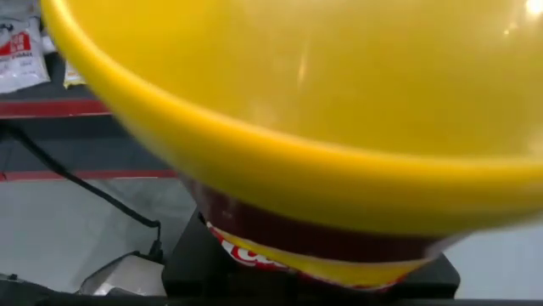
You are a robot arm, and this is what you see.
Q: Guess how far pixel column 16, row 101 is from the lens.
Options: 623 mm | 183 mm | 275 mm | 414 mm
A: 623 mm
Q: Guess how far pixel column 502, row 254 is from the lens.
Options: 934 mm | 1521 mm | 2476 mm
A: 934 mm
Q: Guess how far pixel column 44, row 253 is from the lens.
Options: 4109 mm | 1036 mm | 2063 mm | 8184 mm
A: 1036 mm
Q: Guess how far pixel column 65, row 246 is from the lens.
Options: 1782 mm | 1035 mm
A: 1035 mm
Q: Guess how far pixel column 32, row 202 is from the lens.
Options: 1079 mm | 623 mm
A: 1079 mm
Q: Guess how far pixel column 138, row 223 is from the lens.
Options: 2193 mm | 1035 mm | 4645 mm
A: 1035 mm
